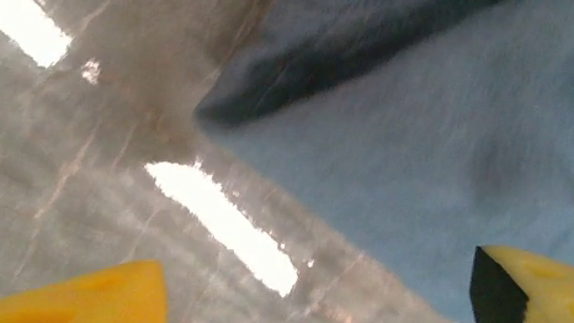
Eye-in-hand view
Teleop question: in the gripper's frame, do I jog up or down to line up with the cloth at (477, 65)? Shift up.
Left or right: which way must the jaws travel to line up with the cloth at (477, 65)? Looks like right.
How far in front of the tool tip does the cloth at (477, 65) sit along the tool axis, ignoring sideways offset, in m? 0.024 metres.
